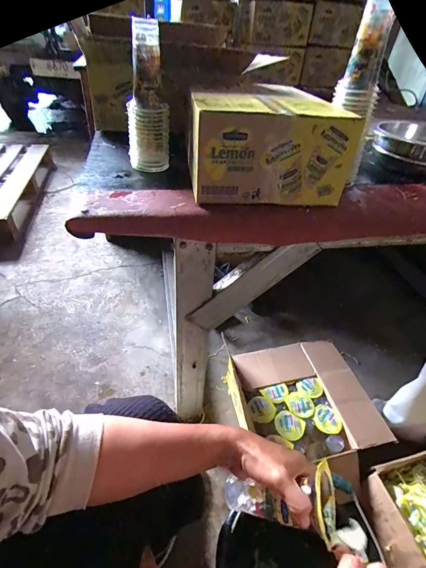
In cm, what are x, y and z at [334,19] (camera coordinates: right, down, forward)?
(47.4, -103.0, 117.6)

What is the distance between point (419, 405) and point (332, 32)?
137.6 centimetres

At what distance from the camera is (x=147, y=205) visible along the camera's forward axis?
462 mm

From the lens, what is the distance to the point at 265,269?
588mm

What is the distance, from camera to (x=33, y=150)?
189.9 centimetres

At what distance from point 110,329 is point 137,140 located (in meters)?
0.759

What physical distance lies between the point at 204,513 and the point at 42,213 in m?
1.519

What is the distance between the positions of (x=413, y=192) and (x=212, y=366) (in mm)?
747

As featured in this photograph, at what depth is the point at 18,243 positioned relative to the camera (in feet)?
4.340

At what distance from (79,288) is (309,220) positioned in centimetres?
103.6

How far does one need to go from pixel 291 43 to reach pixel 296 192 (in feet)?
3.709

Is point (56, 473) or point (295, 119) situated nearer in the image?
point (56, 473)

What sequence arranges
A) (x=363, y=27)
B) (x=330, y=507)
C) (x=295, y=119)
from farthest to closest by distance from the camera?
(x=363, y=27)
(x=295, y=119)
(x=330, y=507)

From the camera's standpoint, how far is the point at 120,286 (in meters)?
1.280

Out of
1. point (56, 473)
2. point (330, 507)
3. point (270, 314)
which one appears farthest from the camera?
point (270, 314)

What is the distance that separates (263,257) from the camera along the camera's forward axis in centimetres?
57.1

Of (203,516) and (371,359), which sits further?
(371,359)

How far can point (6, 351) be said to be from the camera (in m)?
1.014

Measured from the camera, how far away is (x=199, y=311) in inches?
24.53

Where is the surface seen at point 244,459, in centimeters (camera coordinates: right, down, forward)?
(3.5, 19.5, 33.7)

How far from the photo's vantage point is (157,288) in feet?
4.253

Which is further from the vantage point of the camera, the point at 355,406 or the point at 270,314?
the point at 270,314

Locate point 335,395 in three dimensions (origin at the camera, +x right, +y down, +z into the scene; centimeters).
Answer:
(34.3, 31.2, 84.4)
